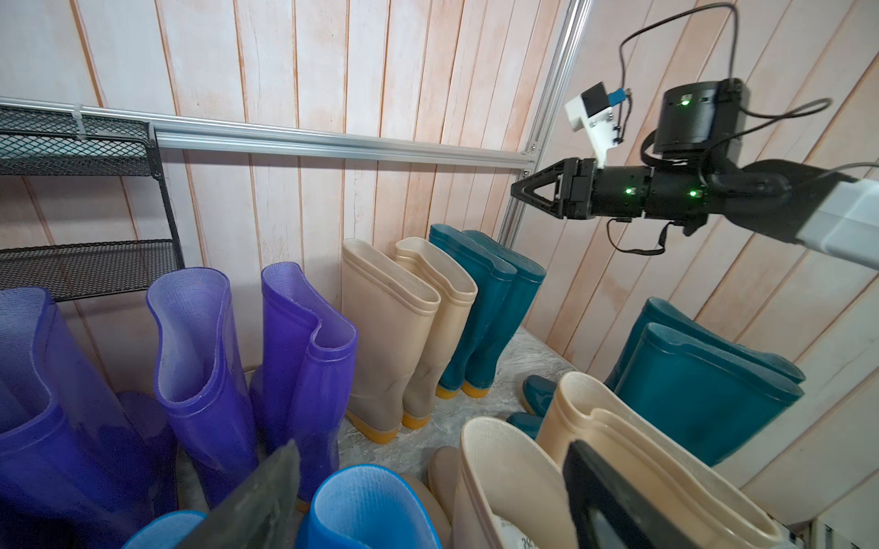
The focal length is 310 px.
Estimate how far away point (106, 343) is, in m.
0.418
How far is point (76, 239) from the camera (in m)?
0.360
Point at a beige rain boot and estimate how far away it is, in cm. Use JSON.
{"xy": [389, 302], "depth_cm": 36.9}
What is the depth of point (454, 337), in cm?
41.0
